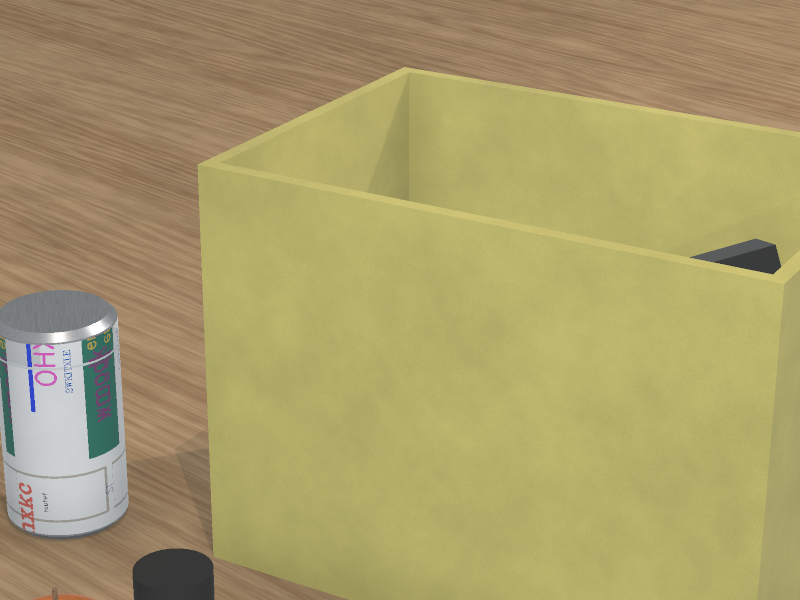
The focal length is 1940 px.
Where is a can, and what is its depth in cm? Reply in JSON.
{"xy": [62, 414], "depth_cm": 101.5}
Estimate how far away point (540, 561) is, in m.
0.920
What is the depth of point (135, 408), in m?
1.197
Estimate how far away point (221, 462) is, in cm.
100.5
